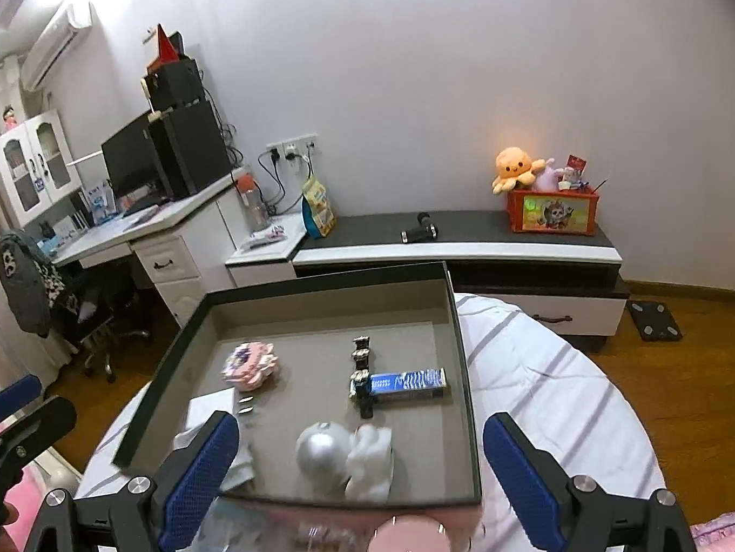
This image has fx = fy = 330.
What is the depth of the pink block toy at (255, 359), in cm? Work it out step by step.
Real size ≈ 5.6 cm
Edge pixels: (231, 384), (272, 343)
Size in pixels = sqrt((272 - 231)^2 + (384 - 343)^2) = 58 px
Depth = focal length * real size / size in pixels = 330 * 5.6 / 58 = 31.9 cm
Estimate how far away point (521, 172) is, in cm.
93.0
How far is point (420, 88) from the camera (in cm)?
97.3
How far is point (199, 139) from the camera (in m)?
1.075
